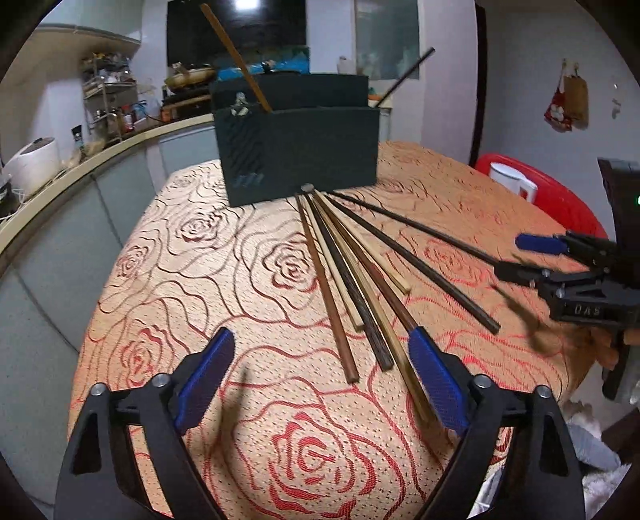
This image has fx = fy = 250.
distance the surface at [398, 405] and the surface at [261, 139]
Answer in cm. roughly 28 centimetres
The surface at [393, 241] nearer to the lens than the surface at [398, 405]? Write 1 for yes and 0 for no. 0
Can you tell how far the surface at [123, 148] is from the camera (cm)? roughly 63 centimetres
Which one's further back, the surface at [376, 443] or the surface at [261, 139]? the surface at [261, 139]
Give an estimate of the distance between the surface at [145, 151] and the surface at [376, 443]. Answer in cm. roughly 128 centimetres
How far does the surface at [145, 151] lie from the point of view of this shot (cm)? roughly 84 centimetres
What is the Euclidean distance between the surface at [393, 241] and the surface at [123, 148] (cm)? roughly 100 centimetres
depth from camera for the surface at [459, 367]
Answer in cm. roughly 8 centimetres
